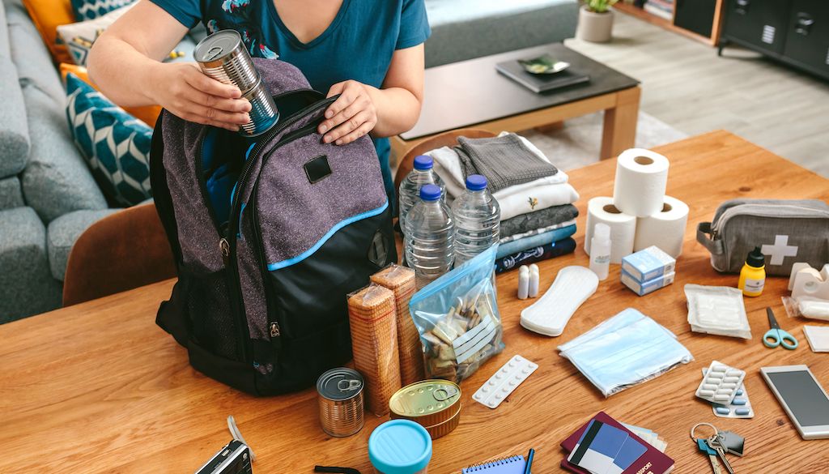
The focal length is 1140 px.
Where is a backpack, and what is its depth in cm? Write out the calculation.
Position in the image: (267, 240)
Edges: (262, 395), (274, 61)
Size in the image = sqrt((274 - 262)^2 + (395 - 61)^2) = 334 px
Physical size ≈ 45.2 cm
Distance from the camera = focal length * physical size / size in the image = 1140 * 45.2 / 334 = 154.3 cm
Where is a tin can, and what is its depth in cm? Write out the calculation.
Position in the image: (240, 74)
Edges: (210, 35), (270, 127)
Size in the image = sqrt((270 - 210)^2 + (127 - 35)^2) = 110 px
Physical size ≈ 13.7 cm
Distance from the camera = focal length * physical size / size in the image = 1140 * 13.7 / 110 = 142.0 cm
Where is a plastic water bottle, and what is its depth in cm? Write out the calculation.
Position in the image: (429, 237)
Edges: (427, 283), (431, 184)
Size in the image = sqrt((431 - 427)^2 + (283 - 184)^2) = 99 px
Physical size ≈ 14.5 cm
Distance from the camera = focal length * physical size / size in the image = 1140 * 14.5 / 99 = 167.0 cm
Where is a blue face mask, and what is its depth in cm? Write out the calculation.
Position in the image: (625, 351)
Edges: (563, 356), (683, 346)
Size in the image = sqrt((683 - 563)^2 + (356 - 346)^2) = 120 px
Physical size ≈ 17.0 cm
Distance from the camera = focal length * physical size / size in the image = 1140 * 17.0 / 120 = 161.5 cm
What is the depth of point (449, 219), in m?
1.657
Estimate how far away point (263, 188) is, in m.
1.466
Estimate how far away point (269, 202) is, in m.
1.469
